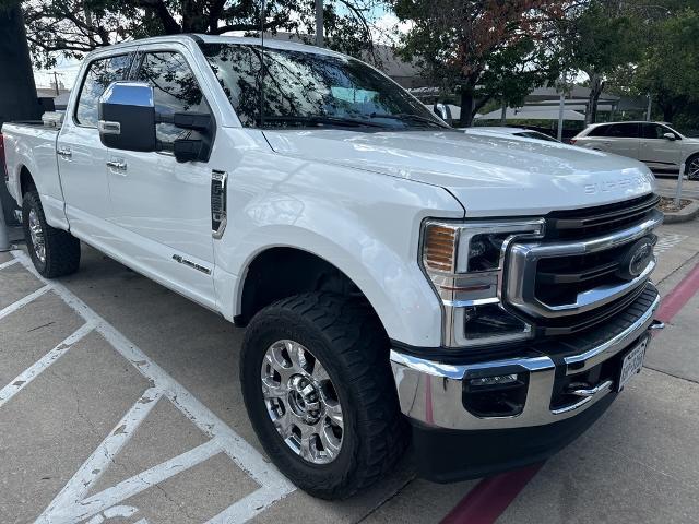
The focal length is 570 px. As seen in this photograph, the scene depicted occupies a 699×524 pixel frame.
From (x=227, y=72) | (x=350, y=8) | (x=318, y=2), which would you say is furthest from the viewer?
(x=350, y=8)

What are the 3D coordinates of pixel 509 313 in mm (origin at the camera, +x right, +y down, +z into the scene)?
(549, 178, 1970)

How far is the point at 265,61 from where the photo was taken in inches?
130

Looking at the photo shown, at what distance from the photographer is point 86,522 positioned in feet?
7.82

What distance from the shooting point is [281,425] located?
2641 millimetres

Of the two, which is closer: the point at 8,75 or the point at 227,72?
the point at 227,72

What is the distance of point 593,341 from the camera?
2189mm

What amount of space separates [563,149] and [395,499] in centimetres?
186

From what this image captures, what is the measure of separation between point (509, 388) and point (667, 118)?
31.9 metres

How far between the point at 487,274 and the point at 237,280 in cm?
130

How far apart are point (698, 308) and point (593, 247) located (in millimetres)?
3734

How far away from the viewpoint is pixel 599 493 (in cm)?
261

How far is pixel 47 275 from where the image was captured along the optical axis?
559 cm

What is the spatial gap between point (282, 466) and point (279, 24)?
9396 mm

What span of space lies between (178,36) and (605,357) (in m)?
2.91

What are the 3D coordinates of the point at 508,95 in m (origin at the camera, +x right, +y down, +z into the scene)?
(3.30, -3.46, 11.93)

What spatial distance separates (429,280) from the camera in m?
1.95

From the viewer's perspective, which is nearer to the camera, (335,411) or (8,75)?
(335,411)

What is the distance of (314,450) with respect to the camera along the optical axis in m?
2.52

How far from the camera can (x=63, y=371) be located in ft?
12.3

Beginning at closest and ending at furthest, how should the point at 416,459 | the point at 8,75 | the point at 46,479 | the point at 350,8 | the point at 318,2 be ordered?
the point at 416,459, the point at 46,479, the point at 318,2, the point at 8,75, the point at 350,8

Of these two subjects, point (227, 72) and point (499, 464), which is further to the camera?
point (227, 72)

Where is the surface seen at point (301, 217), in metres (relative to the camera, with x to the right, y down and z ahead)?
(-0.19, -0.18, 2.32)
